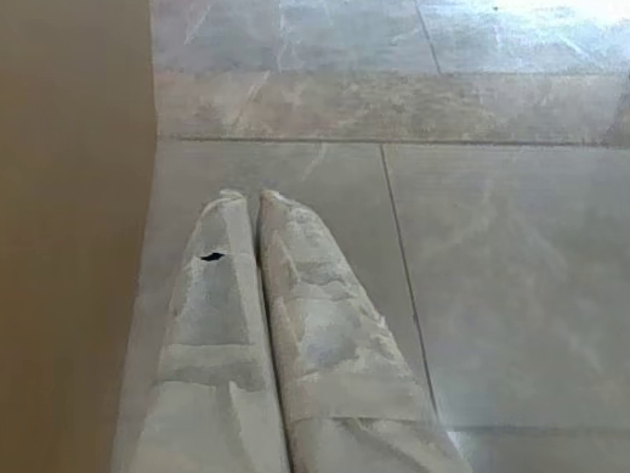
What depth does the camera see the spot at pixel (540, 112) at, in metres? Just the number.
1.573
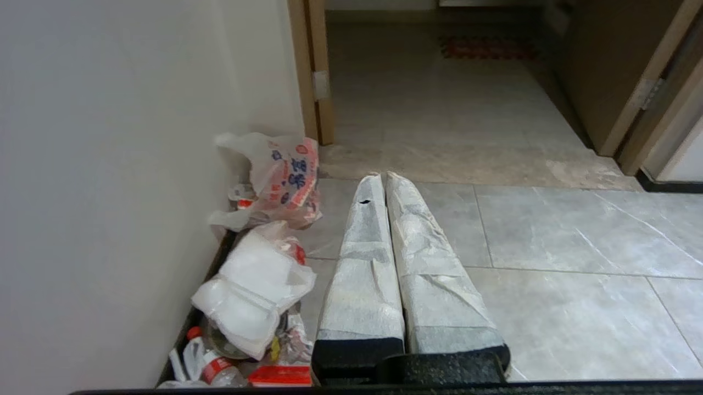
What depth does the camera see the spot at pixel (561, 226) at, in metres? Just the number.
1.108
